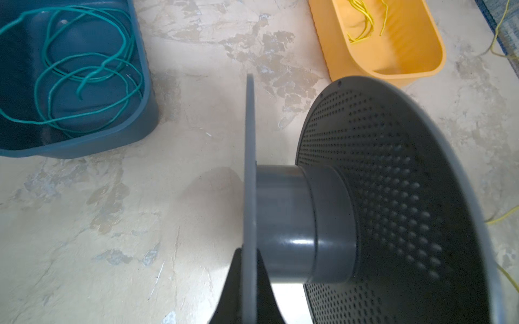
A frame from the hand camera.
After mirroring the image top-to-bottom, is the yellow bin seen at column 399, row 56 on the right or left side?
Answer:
right
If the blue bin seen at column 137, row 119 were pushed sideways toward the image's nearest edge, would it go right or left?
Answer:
left
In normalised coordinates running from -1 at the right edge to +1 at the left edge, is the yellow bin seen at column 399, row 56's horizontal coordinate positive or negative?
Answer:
negative
